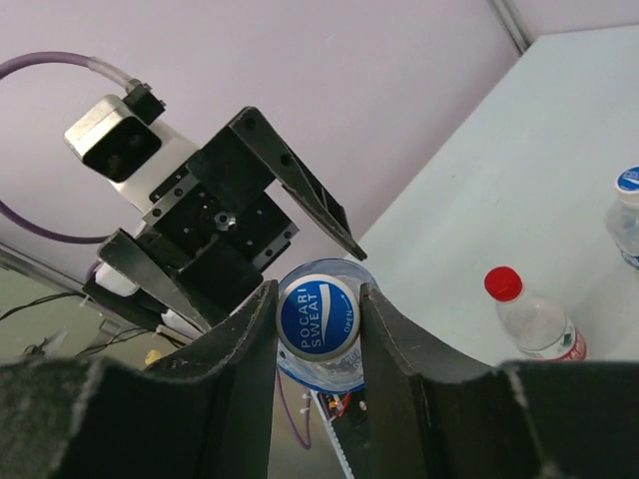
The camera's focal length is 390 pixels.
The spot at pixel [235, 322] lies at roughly 0.103 m from the camera.
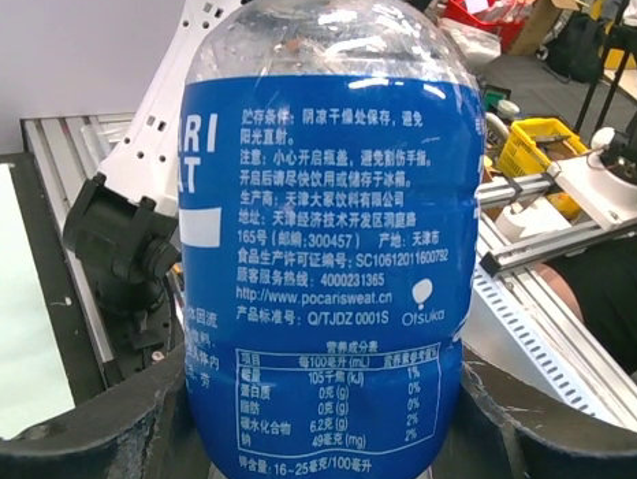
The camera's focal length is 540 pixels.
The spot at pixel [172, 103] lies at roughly 0.449 m from the camera.
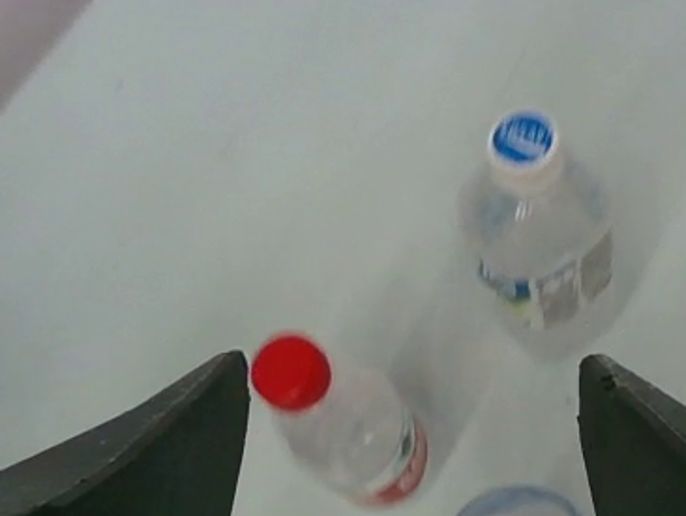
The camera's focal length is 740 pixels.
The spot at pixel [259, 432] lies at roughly 0.487 m from the camera.
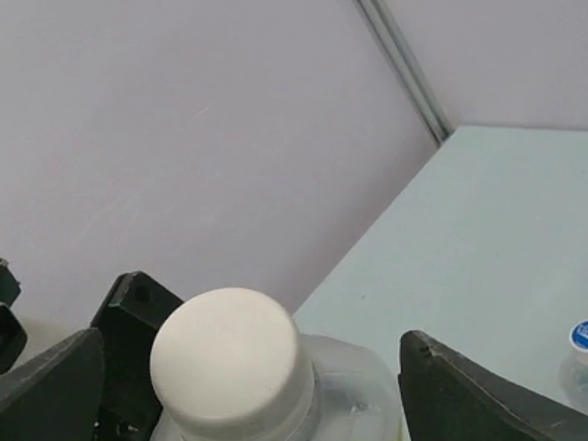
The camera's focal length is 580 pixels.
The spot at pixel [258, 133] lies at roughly 0.925 m from the camera.
